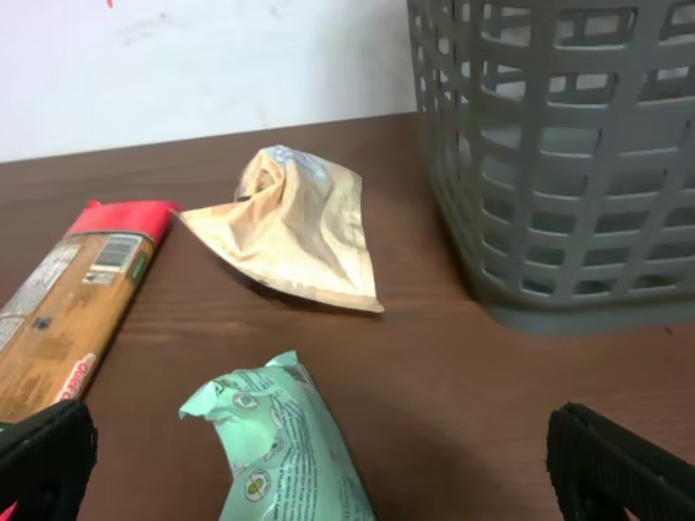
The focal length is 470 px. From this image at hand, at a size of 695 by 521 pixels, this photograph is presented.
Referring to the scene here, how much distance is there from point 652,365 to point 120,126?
0.607m

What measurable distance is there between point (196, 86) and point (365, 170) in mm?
245

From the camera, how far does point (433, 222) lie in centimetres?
42.0

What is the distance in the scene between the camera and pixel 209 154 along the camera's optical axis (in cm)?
56.5

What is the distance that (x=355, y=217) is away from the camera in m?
0.426

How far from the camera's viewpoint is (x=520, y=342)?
0.308 m

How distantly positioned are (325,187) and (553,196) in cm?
23.3

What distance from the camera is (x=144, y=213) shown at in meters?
0.413

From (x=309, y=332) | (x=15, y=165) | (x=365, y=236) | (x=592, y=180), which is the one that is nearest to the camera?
(x=592, y=180)

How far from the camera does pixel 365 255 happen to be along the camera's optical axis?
383mm

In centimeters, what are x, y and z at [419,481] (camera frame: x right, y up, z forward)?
(3.6, -11.3, 24.2)

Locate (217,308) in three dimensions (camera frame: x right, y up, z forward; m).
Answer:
(-0.098, -0.037, 0.351)

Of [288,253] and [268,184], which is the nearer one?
[288,253]

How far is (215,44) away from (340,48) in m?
0.148

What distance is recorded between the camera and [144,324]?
343 millimetres

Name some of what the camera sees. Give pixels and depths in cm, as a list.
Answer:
- basket (598, 159): 21.1 cm

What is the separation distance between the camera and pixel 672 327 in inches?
12.10
